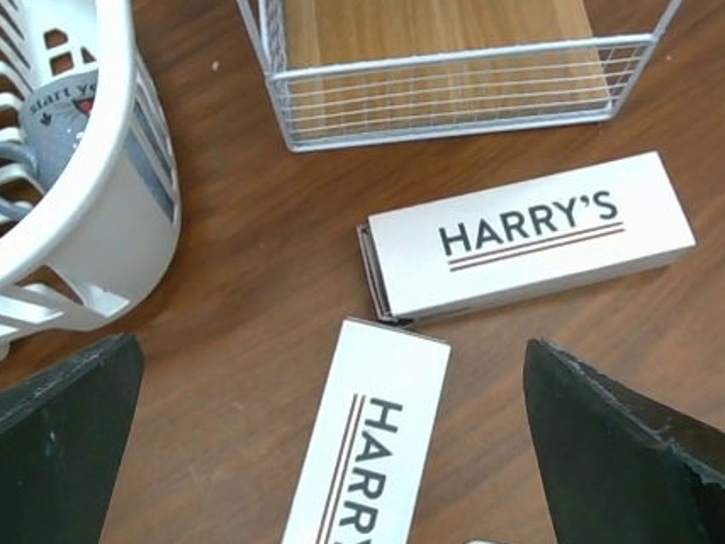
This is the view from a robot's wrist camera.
Camera-to-surface at column 264, row 291 range? (Unit: metres) Just the number. -> 0.380
Guess how far the surface at column 556, row 126 is from the lens. (Unit: metres) Just the number. -> 0.402
Give me the depth of the surface at column 306, row 379. (Unit: metres) Just the number. -> 0.365
Distance of the surface at column 556, row 126 relative to the surface at column 623, row 242? (Unit: metres) Just the number. -> 0.095
does the surface at column 36, row 138 sit further than 0.5 metres away from the lens
Reply YES or NO. -> NO
Estimate depth: the surface at column 148, row 147. (Unit: metres) Just the number. -> 0.310
